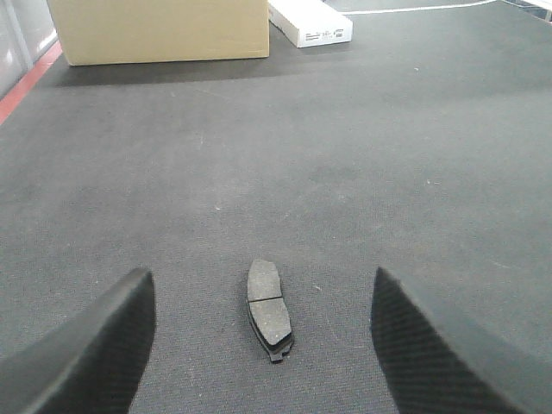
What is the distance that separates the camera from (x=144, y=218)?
516mm

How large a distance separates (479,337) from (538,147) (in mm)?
648

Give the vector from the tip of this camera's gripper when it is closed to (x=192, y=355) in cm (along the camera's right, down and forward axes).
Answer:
(-6.2, 11.3, 24.5)

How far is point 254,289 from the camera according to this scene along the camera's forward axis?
0.404 metres

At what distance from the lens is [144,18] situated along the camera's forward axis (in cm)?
90.3

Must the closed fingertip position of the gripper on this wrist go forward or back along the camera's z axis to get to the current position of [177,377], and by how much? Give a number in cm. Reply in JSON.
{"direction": "forward", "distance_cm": 23.0}

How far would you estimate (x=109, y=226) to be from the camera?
505 millimetres

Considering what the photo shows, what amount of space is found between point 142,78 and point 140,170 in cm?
35.6

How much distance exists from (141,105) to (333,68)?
0.405 m

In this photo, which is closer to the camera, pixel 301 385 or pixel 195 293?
pixel 301 385

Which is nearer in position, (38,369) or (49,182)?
(38,369)

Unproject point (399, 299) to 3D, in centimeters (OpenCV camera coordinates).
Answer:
(3.2, 2.6, 10.1)

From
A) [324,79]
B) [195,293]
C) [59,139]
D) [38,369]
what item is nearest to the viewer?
[38,369]

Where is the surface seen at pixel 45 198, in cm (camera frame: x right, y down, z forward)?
(-28.3, 1.3, 55.2)

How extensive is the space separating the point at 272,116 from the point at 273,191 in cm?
21.8

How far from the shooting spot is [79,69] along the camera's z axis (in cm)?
93.8

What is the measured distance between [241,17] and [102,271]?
662 millimetres

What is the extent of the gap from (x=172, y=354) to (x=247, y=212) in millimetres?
198

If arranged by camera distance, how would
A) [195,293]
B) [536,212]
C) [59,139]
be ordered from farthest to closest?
1. [59,139]
2. [536,212]
3. [195,293]

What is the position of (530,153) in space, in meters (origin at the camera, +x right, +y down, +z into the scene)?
(0.376, -0.050, 0.610)

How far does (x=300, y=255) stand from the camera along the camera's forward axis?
457mm

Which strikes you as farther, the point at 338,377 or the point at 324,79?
the point at 324,79

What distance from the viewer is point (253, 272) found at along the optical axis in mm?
421

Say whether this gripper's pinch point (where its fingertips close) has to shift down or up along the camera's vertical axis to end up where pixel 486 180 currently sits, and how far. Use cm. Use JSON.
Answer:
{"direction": "up", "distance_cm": 4.0}

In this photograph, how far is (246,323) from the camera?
0.390m

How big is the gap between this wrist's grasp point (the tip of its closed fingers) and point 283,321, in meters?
0.269

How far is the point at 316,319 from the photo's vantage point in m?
0.391
